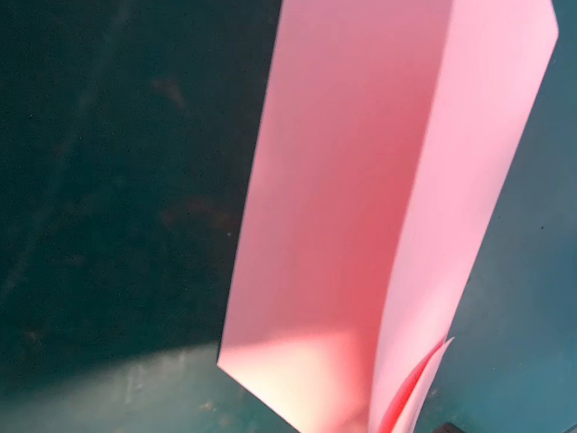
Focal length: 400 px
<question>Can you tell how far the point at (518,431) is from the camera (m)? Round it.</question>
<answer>0.28m</answer>
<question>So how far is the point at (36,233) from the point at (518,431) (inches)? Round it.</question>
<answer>14in</answer>
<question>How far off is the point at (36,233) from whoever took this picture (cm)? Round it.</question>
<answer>8cm</answer>
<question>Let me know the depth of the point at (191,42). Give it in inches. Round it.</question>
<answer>3in</answer>
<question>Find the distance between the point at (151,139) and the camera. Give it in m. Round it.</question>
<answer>0.08m</answer>
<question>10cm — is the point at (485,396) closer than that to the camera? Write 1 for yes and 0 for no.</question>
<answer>0</answer>
